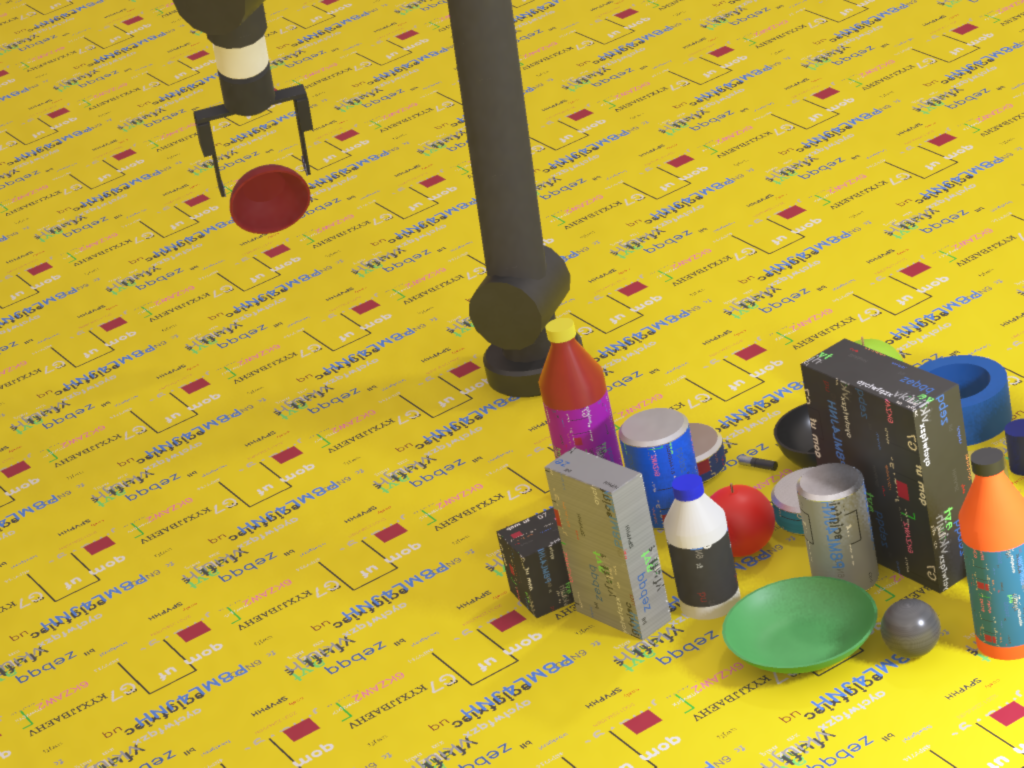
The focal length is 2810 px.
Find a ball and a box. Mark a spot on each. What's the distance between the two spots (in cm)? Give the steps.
Ball: pixel (910, 628), depth ≈ 263.6 cm
Box: pixel (896, 454), depth ≈ 270.5 cm
Difference across the image ≈ 16.1 cm
Depth difference = 270.5 - 263.6 = 6.9 cm
Total distance = √(difference across the image² + depth difference²) = √(16.1² + 6.9²) = 17.5 cm
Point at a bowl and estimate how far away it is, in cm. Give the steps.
Position in the image: (800, 624)
Opposite edges: (723, 637), (876, 612)
Span in the image = √((876 - 723)² + (637 - 612)²) = 155 px
True span ≈ 15.0 cm
Depth = focal length × true span / span in the image = 2810 × 15.0 / 155 = 271.9 cm
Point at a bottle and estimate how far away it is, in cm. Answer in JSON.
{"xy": [994, 556], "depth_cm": 258.1}
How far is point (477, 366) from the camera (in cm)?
334.1
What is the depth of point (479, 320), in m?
3.23
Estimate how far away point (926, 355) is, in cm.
315.6
